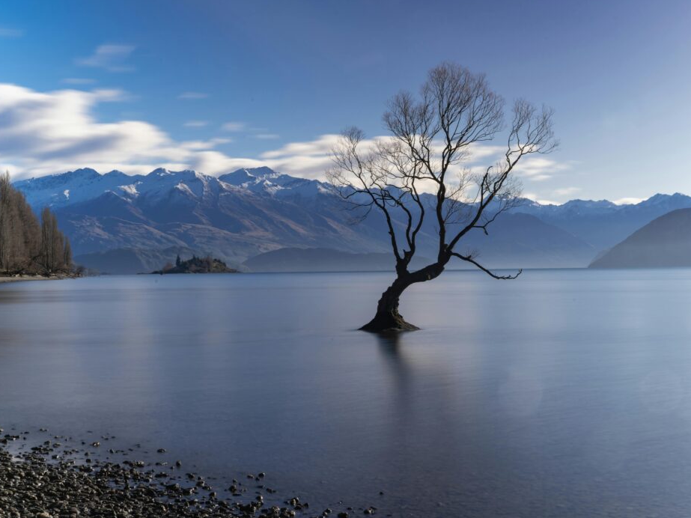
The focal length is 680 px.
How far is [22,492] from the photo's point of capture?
36.5 feet

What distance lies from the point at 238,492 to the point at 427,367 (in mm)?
17607

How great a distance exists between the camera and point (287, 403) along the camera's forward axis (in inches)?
813

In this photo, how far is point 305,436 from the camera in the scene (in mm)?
16192

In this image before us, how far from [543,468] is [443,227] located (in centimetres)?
2447

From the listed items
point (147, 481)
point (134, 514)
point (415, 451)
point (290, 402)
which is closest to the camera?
point (134, 514)

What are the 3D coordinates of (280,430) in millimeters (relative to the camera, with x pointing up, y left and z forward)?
(-4218, 1601, 16800)

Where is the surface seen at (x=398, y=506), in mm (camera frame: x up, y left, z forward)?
(-4032, -867, 11059)

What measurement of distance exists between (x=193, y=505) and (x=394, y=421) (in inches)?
314

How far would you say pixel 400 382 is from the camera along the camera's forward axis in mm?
24364

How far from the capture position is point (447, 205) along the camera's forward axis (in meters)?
41.6

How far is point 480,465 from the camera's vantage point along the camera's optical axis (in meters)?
13.5

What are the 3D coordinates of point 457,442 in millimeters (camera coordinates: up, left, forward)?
(-4191, -2554, 15515)

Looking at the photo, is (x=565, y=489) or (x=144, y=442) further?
(x=144, y=442)

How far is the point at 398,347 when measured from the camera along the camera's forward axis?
35334 mm

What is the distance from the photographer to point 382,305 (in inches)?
1681

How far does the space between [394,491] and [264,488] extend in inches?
89.4

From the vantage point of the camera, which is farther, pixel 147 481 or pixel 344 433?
pixel 344 433

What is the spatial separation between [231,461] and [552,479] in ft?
20.6

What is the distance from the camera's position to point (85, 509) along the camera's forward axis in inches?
411

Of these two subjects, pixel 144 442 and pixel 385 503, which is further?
pixel 144 442

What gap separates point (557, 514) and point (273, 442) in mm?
6884

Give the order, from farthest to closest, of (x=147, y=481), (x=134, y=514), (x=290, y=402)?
(x=290, y=402), (x=147, y=481), (x=134, y=514)
